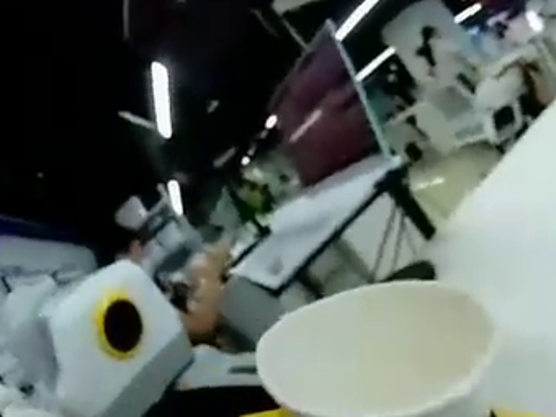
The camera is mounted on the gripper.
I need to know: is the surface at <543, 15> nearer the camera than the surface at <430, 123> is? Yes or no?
yes
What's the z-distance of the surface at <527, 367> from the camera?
196 mm
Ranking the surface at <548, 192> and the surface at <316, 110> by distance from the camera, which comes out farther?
the surface at <316, 110>
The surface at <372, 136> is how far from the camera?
483 mm
